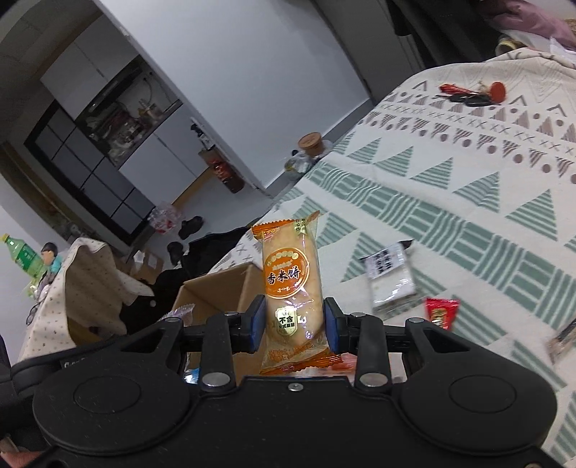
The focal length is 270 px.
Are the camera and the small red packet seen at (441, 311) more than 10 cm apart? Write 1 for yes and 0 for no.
1
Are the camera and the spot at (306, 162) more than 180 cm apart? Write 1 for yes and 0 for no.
0
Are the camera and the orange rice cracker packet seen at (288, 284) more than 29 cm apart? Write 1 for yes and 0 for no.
0
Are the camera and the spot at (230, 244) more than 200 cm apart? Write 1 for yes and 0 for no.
0
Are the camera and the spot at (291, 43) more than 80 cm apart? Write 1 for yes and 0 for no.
1
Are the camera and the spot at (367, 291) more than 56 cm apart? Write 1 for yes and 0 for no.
0
